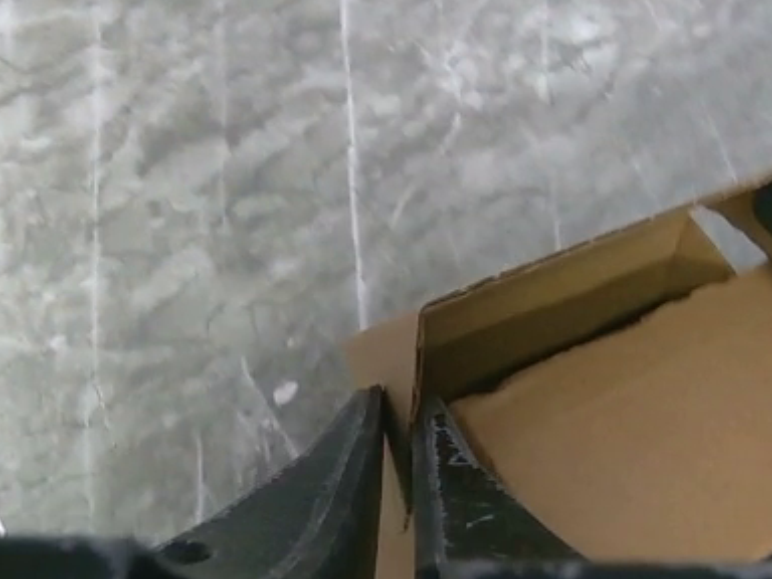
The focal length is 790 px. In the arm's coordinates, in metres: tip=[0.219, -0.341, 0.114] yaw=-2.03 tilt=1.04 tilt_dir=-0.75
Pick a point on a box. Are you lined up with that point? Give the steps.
Box: pixel (678, 405)
Spot straight below the gripper: (270, 402)
Gap right in the image ≈ 0.077 m
Gap up in the image ≈ 0.000 m
Image right, in the arm's axes = (cos(yaw), sin(yaw)) = (cos(-2.03), sin(-2.03)) = (-0.443, -0.896)
Image up, in the arm's axes = (-sin(yaw), cos(yaw)) = (0.896, -0.443)
Move = gap right · image right + gap up · image up = 0.077 · (-0.443, -0.896) + 0.000 · (0.896, -0.443) = (-0.034, -0.069) m
Goal = tip + move = (0.219, -0.341) + (-0.034, -0.069) = (0.185, -0.410) m
Length of the move = √((-0.034)² + (-0.069)²) = 0.077 m
Lined up (within 0.02 m)? 0.077 ≥ 0.02, so no
